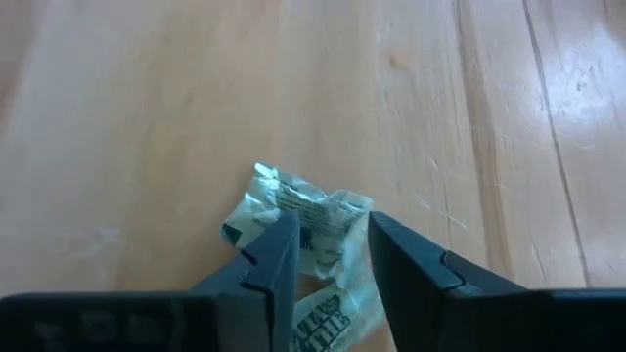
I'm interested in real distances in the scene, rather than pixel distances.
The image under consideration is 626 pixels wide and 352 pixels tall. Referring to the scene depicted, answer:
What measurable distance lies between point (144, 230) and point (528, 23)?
20.7 centimetres

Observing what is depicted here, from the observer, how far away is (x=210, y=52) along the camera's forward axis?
12.8 centimetres

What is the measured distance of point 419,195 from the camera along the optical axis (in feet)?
0.42

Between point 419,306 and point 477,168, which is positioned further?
point 477,168

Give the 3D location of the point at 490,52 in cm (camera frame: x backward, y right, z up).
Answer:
(-15.6, 8.9, 6.1)

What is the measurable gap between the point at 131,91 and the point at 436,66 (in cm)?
13.0

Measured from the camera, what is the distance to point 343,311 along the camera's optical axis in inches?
3.95

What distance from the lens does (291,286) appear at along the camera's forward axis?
0.274 feet

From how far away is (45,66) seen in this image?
115mm

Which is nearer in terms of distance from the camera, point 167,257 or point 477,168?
point 167,257

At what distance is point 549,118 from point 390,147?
8.5cm

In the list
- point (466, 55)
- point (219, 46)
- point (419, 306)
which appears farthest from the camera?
point (466, 55)

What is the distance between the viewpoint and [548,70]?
16.0 centimetres

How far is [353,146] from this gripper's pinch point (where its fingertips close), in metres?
0.04

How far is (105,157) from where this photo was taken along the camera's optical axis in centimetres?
10.9

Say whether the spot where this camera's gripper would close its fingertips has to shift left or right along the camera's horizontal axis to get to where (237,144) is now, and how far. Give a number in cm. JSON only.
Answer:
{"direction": "left", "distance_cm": 3.8}

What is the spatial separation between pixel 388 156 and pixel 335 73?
0.138ft

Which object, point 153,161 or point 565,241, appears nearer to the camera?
point 153,161

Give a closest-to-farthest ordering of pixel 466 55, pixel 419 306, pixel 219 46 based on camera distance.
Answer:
pixel 419 306 < pixel 219 46 < pixel 466 55

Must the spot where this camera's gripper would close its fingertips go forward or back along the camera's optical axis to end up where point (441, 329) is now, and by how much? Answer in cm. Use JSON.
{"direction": "back", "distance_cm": 4.7}

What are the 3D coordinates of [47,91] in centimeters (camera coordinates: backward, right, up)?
(-11.2, -9.3, 3.0)

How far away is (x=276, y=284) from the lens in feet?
0.20

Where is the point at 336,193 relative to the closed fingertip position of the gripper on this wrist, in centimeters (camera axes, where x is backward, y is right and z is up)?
(-0.8, -0.1, 1.2)

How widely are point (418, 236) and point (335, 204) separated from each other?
30mm

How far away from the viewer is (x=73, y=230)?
3.98 inches

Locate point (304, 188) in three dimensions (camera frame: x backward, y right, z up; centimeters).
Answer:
(-11.5, -0.2, -0.5)

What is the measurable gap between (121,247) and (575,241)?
176 millimetres
